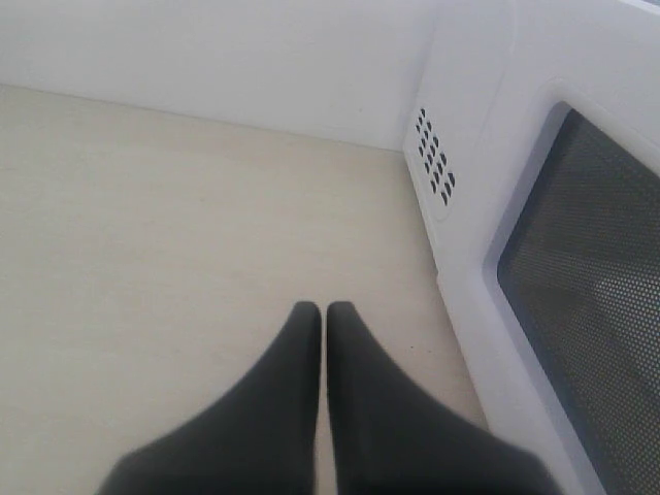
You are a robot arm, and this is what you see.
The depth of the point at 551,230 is 12 inches.
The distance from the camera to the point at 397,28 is 23 inches.
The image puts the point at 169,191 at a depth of 20 inches.
